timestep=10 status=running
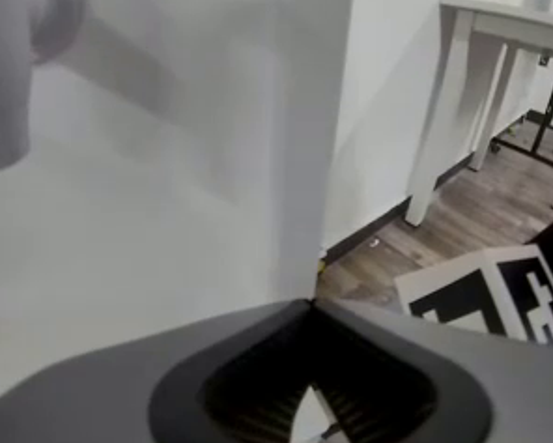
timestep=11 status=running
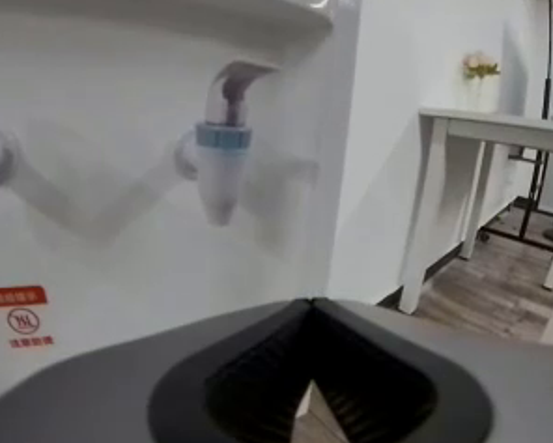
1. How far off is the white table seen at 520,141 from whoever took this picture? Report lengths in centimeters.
57 centimetres.
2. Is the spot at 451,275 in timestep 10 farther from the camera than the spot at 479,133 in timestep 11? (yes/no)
No.
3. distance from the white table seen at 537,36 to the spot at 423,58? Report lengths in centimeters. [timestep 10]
29 centimetres.
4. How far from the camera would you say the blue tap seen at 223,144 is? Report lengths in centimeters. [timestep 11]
11 centimetres.
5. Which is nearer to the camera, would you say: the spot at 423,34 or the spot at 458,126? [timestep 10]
The spot at 423,34.
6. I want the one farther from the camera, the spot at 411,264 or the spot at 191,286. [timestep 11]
The spot at 411,264.
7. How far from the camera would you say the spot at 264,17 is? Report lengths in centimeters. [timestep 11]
13 centimetres.
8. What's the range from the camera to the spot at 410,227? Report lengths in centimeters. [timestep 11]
92 centimetres.
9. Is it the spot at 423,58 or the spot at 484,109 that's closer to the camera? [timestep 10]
The spot at 423,58.
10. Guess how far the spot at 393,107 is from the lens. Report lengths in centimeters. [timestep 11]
67 centimetres.
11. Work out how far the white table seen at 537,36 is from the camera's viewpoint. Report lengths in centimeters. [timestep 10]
39 centimetres.
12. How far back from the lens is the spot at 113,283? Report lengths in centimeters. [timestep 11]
16 centimetres.
